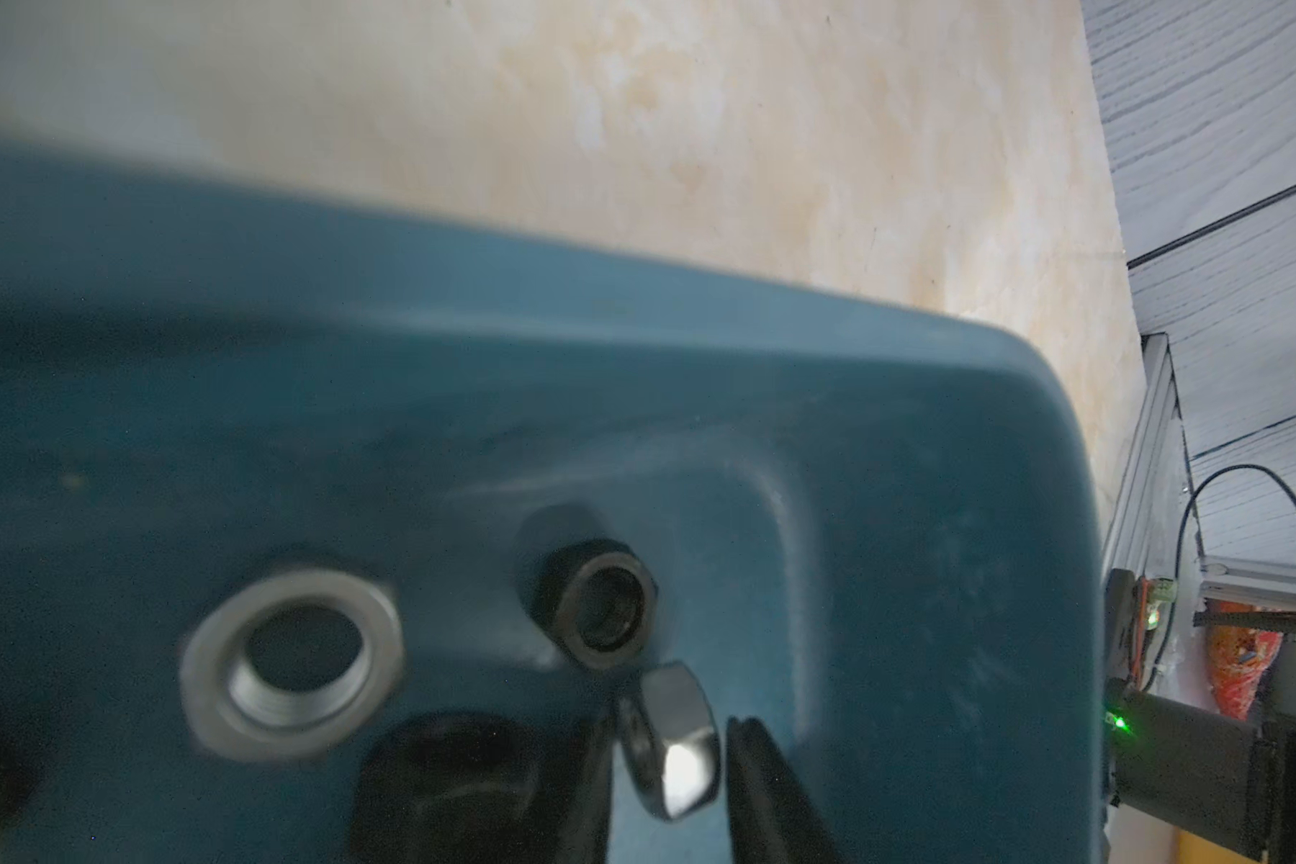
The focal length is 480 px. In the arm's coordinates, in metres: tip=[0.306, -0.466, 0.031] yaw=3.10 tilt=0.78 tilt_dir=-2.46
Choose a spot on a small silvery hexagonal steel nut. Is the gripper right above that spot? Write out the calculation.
Small silvery hexagonal steel nut: at (669, 733)
Where the gripper would land: (654, 728)
Offset right in the image ≈ -0.006 m (measured parallel to the ground, though from here the point appears right of the landing spot)
Offset up in the image ≈ 0.007 m
Image right, in the arm's axes = (cos(yaw), sin(yaw)) = (cos(3.10), sin(3.10)) = (-0.999, 0.042)
Image up, in the arm's axes = (-sin(yaw), cos(yaw)) = (-0.042, -0.999)
Move = offset right × image right + offset up × image up = -0.006 × (-0.999, 0.042) + 0.007 × (-0.042, -0.999) = (0.006, -0.007) m
Goal = tip + move = (0.306, -0.466) + (0.006, -0.007) = (0.312, -0.473) m
Distance to move = √(0.006² + (-0.007)²) = 0.009 m
Lined up (within 0.02 m)? 0.009 < 0.02, so yes
